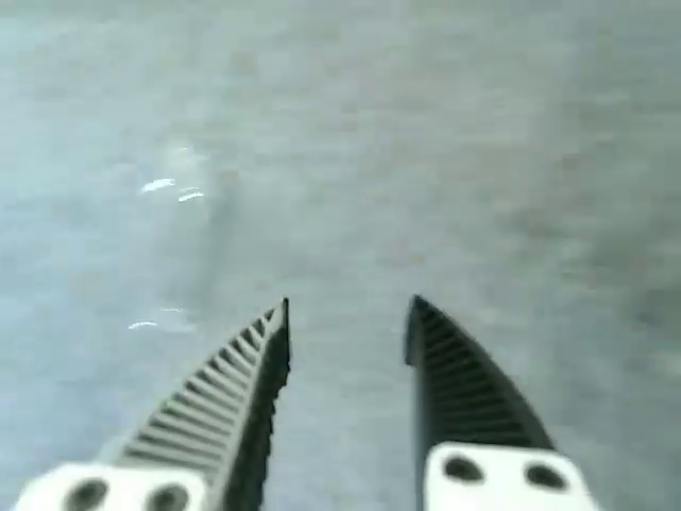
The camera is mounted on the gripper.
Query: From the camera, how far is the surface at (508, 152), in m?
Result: 0.27 m
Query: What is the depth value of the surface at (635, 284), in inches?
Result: 10 in
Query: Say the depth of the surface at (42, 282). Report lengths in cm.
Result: 33 cm
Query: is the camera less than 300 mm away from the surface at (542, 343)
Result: Yes
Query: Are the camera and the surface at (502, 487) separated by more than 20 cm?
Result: No
